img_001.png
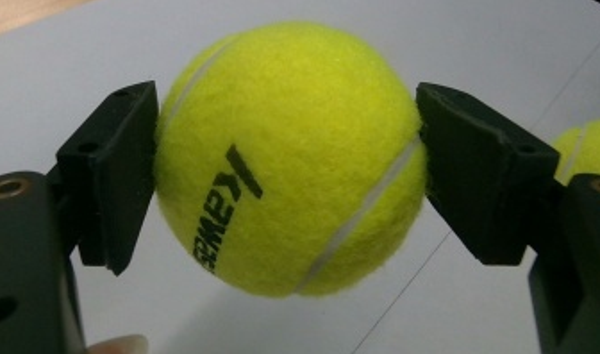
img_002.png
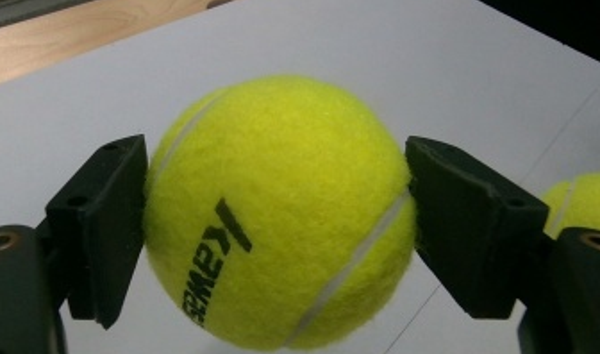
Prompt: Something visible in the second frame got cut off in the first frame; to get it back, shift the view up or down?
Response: Up

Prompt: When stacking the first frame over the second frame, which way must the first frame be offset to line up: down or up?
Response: Down

